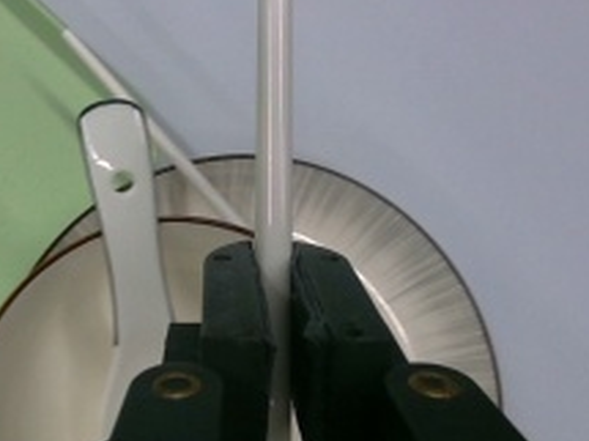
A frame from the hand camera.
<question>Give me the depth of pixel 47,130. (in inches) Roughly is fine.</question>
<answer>It's about 9in away.</answer>
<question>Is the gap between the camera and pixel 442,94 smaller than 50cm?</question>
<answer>yes</answer>
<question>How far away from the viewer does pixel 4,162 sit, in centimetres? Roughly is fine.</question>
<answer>Its depth is about 22cm.</answer>
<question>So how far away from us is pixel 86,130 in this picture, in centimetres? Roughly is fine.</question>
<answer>Somewhere near 15cm.</answer>
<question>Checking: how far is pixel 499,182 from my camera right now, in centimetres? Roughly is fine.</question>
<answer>It's 29cm away.</answer>
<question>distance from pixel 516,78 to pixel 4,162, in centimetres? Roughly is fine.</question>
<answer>They're about 24cm apart.</answer>
